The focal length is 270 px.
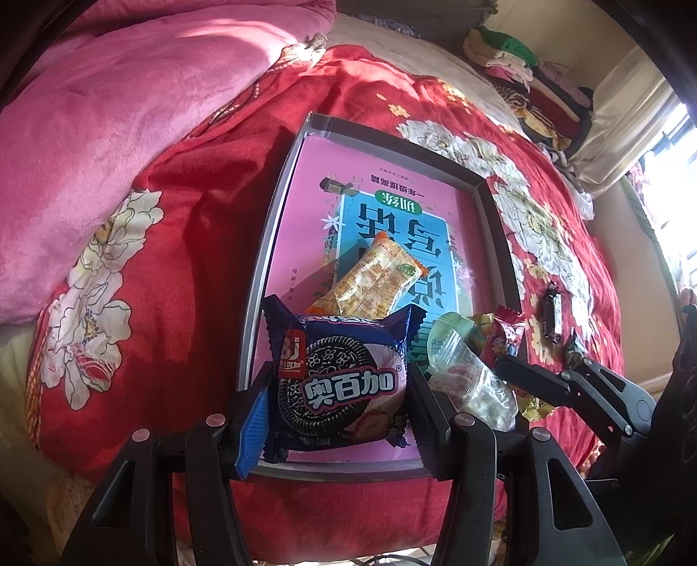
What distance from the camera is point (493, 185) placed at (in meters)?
0.330

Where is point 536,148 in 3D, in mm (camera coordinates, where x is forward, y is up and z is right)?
(515, 419, 540)

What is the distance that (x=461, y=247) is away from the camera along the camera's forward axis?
252 mm

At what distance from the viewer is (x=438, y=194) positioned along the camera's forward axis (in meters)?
0.270

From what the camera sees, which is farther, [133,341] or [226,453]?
[133,341]

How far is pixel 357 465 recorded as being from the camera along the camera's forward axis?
0.484 feet

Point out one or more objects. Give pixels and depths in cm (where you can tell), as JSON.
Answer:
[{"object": "pink quilt", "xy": [109, 109]}, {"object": "blue cookie packet", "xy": [340, 383], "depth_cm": 9.6}, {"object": "grey tray", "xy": [497, 226], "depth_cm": 25.3}]

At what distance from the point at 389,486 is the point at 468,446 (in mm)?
129

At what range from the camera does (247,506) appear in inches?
4.89

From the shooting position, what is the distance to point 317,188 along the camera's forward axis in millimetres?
222

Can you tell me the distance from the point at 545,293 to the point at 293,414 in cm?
33.3

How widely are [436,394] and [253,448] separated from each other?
0.220ft

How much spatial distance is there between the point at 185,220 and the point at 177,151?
6.8cm

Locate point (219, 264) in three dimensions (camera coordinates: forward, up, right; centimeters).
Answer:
(18.0, 2.4, -9.0)

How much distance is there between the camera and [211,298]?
0.551 feet

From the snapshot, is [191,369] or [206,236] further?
[206,236]

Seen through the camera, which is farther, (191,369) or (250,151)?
(250,151)

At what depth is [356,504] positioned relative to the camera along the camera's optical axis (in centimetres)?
14.5
